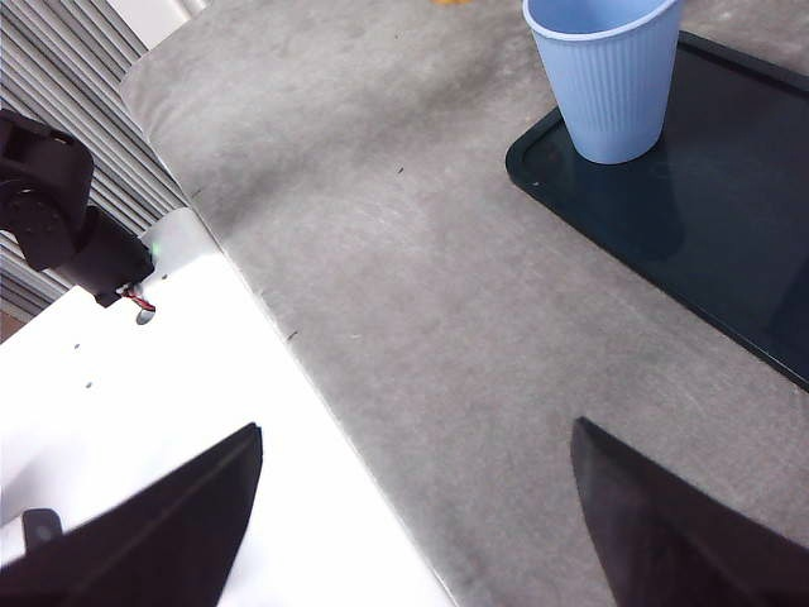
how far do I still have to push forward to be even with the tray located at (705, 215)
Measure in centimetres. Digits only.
22
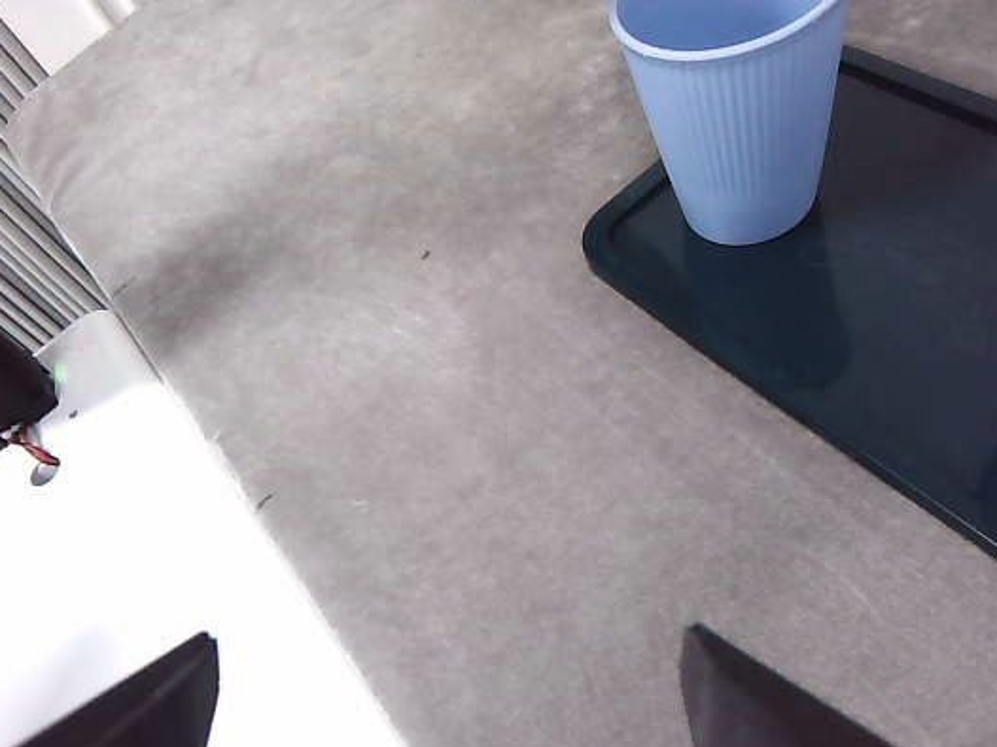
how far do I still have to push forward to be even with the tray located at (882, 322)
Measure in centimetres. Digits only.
22
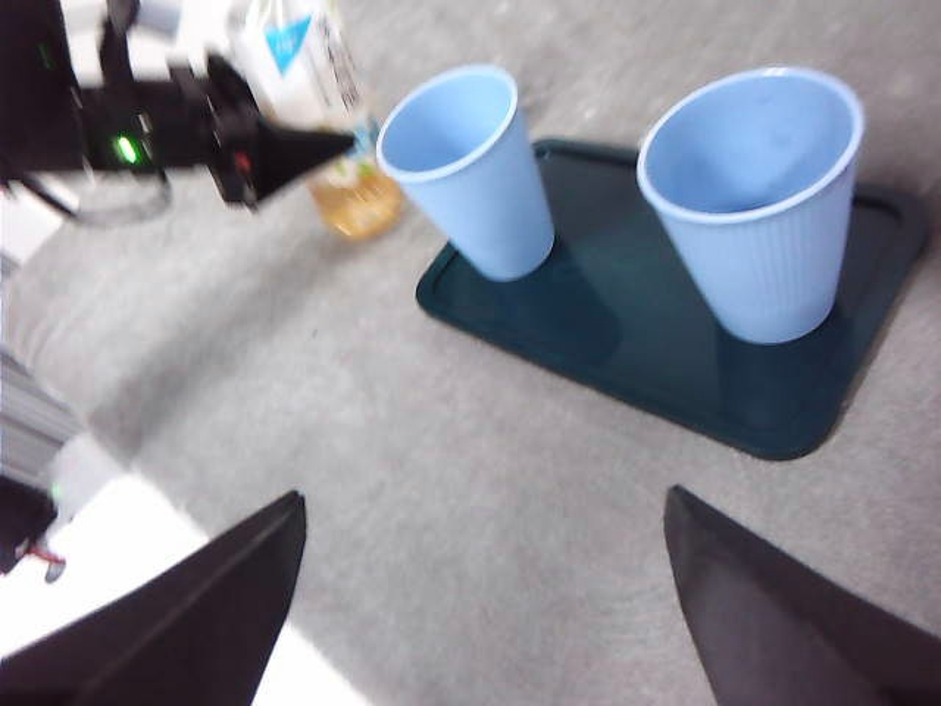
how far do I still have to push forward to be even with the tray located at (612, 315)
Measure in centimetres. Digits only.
25
